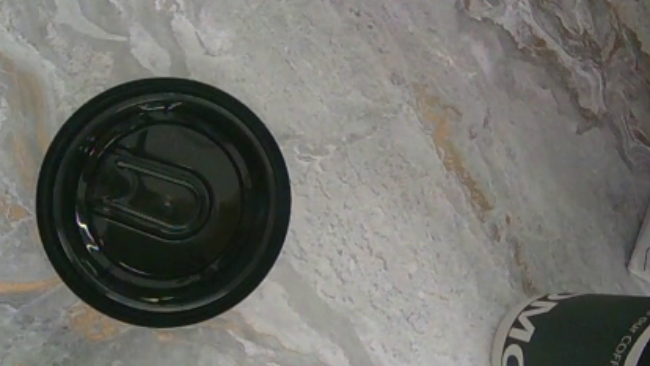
Across, is the black lid at (164, 190) bigger than 1.7 inches? Answer: yes
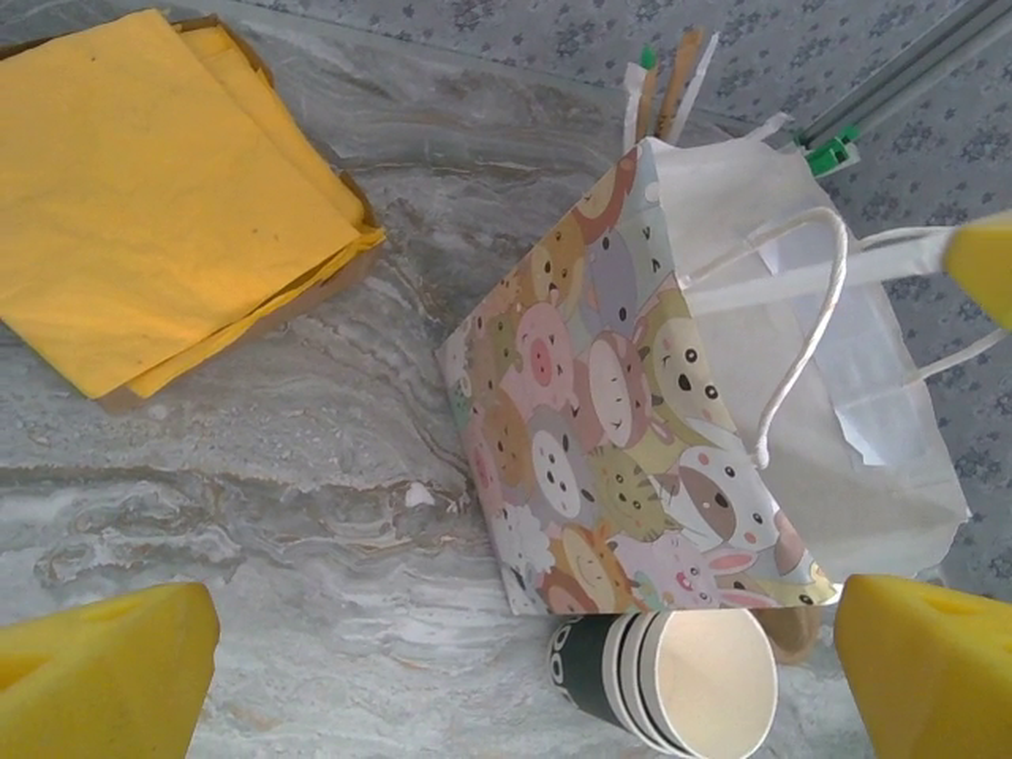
Across, is the cartoon-printed bag bigger than 4.4 inches? Answer: yes
